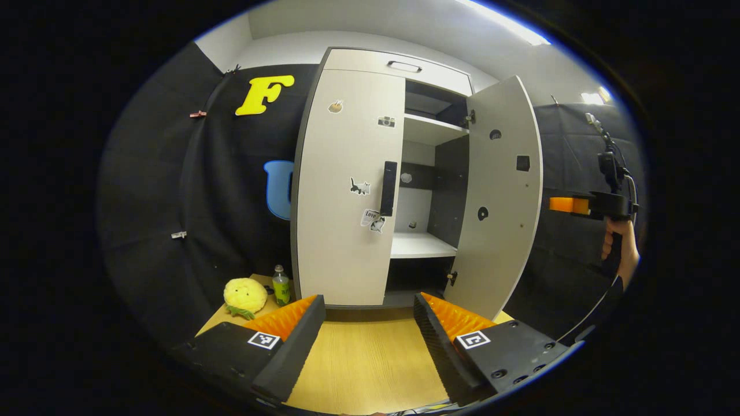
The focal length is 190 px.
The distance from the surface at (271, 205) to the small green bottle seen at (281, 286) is 43.1 centimetres.
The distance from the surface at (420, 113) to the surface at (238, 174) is 92.1 centimetres.
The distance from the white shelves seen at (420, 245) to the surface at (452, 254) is 11.6 centimetres.
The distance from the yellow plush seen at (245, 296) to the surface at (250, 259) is 39.7 centimetres.
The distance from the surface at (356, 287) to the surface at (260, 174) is 71.5 centimetres.
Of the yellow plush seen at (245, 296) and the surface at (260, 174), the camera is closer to the yellow plush seen at (245, 296).
